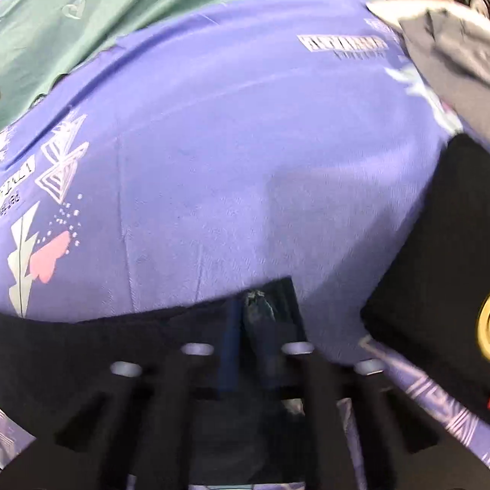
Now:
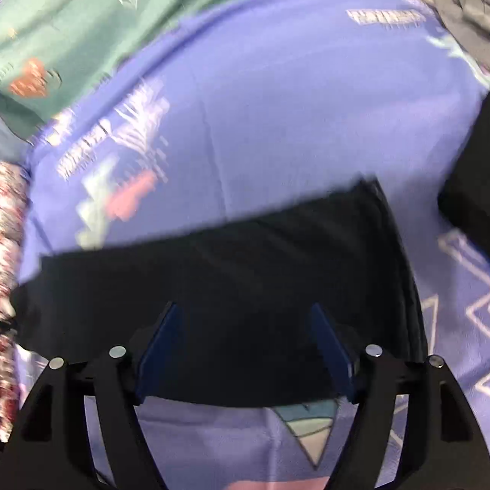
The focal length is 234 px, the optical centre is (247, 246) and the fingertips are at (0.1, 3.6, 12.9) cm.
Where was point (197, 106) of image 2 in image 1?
[113, 149]
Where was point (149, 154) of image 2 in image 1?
[64, 206]
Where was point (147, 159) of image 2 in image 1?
[62, 213]
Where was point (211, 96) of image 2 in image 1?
[128, 139]
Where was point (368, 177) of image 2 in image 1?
[280, 273]
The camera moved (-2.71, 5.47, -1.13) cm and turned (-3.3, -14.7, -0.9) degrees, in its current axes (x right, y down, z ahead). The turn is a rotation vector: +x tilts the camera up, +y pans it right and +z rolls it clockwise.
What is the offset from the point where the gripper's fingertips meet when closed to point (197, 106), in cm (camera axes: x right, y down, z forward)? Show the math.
In image 1: (113, 149)
Lens distortion: too large to triangulate
Estimated depth ≈ 25.0 cm
Right of the camera ≈ -6.3 cm
Down from the camera ≈ -17.5 cm
From the fingertips = (right, down, depth) − fingertips = (-6.3, -17.5, 25.0) − (0.1, 3.6, 12.9) = (-6.4, -21.1, 12.1) cm
Between the fingers? no
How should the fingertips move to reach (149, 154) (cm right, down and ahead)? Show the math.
In image 1: (64, 206)
Lens distortion: too large to triangulate
Estimated depth ≈ 26.1 cm
Right of the camera ≈ -12.4 cm
Down from the camera ≈ -11.7 cm
From the fingertips = (right, down, depth) − fingertips = (-12.4, -11.7, 26.1) − (0.1, 3.6, 12.9) = (-12.5, -15.3, 13.2) cm
Between the fingers? no
